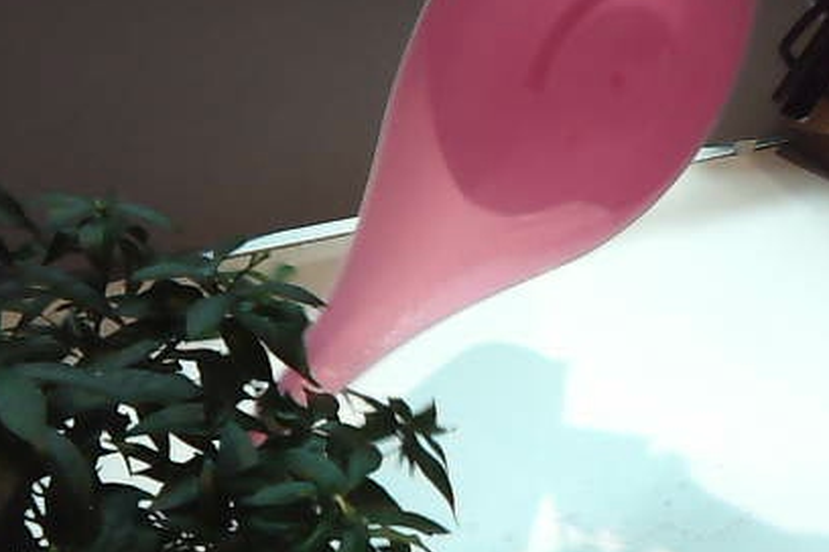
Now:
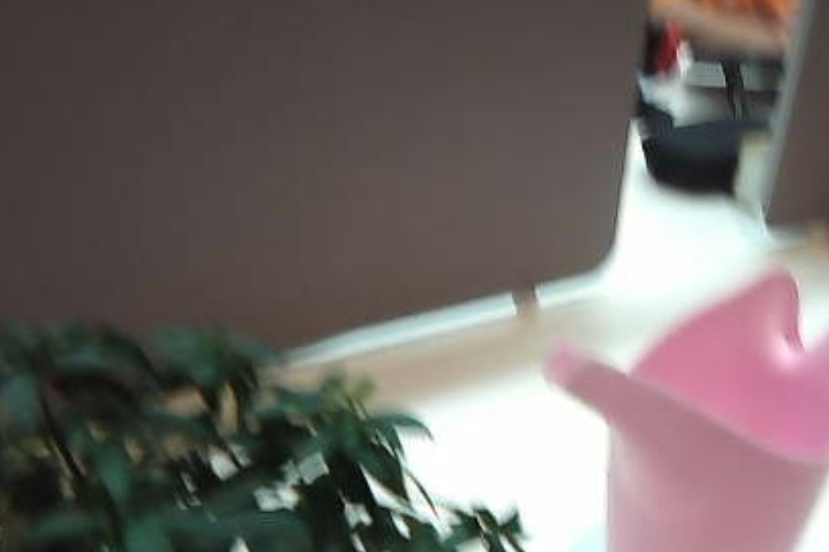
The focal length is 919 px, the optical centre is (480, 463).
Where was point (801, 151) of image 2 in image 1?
hidden
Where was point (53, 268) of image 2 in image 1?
out of view
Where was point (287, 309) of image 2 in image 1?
[198, 198]
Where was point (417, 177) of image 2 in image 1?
[336, 61]
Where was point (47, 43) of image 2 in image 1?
out of view
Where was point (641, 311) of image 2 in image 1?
hidden
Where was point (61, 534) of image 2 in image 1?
out of view
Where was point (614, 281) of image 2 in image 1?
hidden
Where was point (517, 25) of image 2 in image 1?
out of view
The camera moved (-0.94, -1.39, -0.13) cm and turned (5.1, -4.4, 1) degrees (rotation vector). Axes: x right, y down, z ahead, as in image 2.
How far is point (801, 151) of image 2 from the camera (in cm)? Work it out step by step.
Same point in image 1: hidden, so can't triangulate
Depth ≈ 99.7 cm
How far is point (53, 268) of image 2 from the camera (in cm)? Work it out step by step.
Same point in image 1: out of view, so can't triangulate
Depth ≈ 68.1 cm
